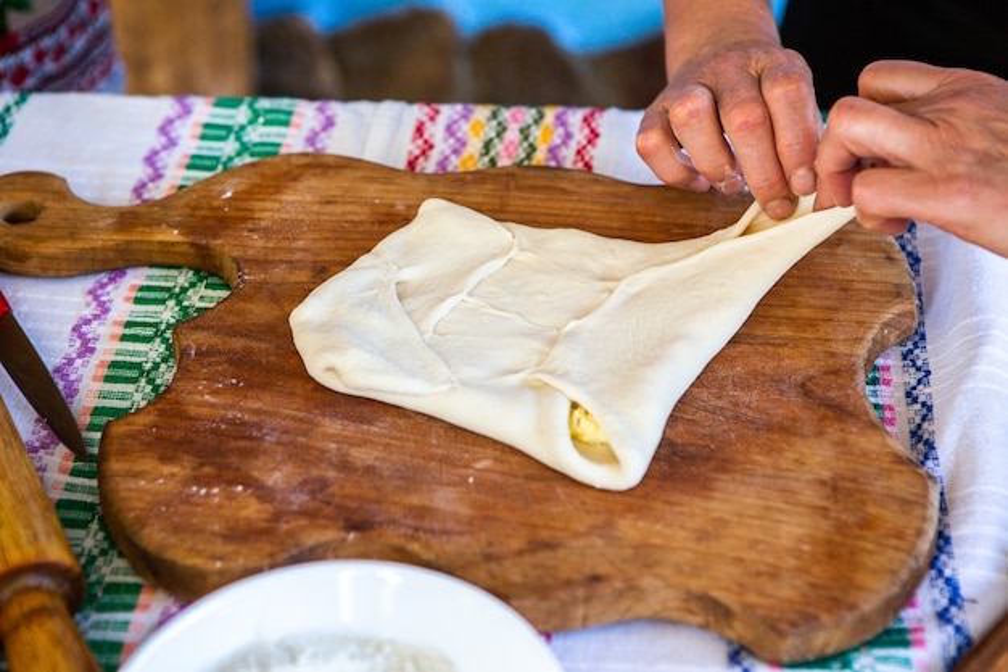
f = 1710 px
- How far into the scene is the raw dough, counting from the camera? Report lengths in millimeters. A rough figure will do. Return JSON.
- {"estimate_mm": 849}
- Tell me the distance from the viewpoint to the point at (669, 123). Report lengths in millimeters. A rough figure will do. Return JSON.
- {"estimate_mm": 930}
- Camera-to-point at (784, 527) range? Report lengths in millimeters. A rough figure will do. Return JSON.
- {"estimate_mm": 766}
